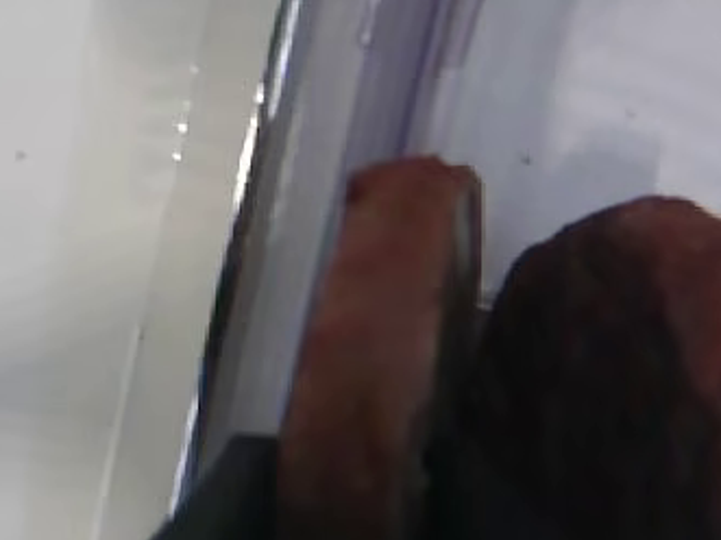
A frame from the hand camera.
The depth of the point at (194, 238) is 6.9 inches.
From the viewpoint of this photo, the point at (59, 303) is 6.8 inches away.
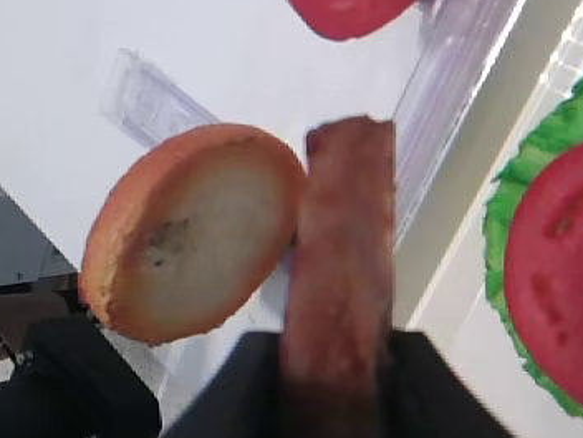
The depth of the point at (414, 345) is 4.4 inches.
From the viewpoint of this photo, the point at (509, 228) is 10.4 inches away.
